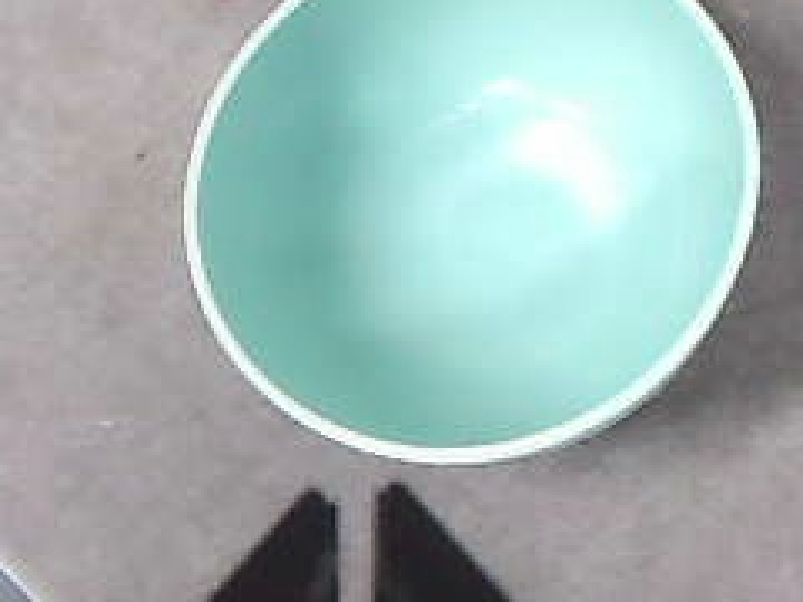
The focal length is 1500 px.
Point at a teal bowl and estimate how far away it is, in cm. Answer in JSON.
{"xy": [473, 192], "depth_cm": 36.3}
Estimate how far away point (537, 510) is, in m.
0.34
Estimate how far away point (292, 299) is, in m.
0.35
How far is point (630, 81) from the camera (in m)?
0.34
